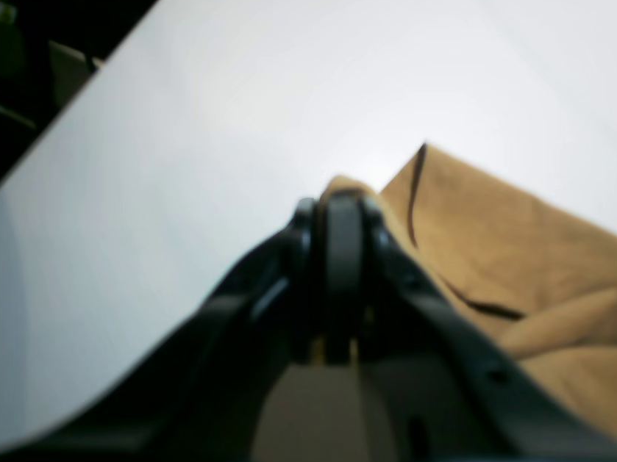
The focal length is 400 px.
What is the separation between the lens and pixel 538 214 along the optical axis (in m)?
0.273

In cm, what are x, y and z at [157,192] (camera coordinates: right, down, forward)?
(-10.4, -2.6, 28.3)

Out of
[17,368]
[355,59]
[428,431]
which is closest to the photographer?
[428,431]

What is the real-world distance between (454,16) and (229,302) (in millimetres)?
370

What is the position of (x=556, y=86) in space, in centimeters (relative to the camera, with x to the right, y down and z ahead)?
(20.4, -11.9, 32.3)

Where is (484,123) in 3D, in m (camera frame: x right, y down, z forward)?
(0.137, -0.083, 0.307)

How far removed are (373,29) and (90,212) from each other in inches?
10.49

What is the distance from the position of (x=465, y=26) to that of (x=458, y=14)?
15 mm

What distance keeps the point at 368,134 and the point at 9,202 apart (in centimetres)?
25.3

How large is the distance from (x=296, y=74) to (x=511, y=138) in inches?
6.88

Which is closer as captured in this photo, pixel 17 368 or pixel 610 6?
pixel 17 368

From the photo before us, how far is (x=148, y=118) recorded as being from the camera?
30.6 centimetres

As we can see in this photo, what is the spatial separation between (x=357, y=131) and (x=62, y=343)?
241mm

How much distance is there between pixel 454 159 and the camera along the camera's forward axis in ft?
0.959

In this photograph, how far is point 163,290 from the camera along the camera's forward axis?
256 mm

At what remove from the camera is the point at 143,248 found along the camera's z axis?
26.7 centimetres

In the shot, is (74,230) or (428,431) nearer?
(428,431)

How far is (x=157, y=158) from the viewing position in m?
0.293

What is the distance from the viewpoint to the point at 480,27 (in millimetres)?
348

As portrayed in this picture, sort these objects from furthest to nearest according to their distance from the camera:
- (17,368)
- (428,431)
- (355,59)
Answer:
1. (355,59)
2. (17,368)
3. (428,431)

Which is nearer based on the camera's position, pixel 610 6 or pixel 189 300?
pixel 189 300

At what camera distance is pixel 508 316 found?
24.9cm

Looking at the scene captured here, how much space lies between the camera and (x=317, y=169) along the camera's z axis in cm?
29.1
